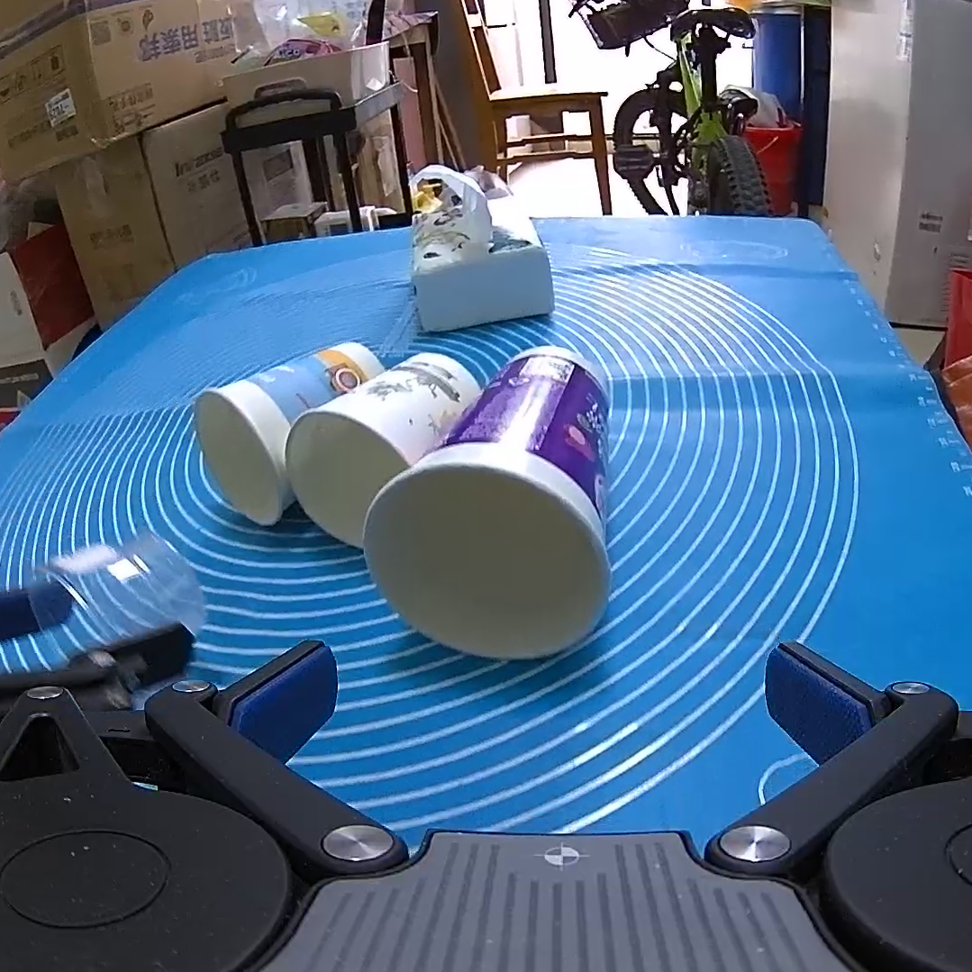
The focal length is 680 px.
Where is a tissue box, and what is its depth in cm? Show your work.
Position in the image: (510, 281)
Endpoints: (412, 275), (546, 252)
Size in the image = √((546 - 412)² + (275 - 252)²) = 136 px
Real size ≈ 8.7 cm
Distance = focal length × real size / size in the image = 680 × 8.7 / 136 = 43.5 cm
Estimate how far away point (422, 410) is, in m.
0.267
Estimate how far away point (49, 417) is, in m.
0.415
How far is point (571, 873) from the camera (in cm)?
5.4
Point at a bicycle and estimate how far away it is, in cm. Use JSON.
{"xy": [625, 4], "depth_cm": 117.8}
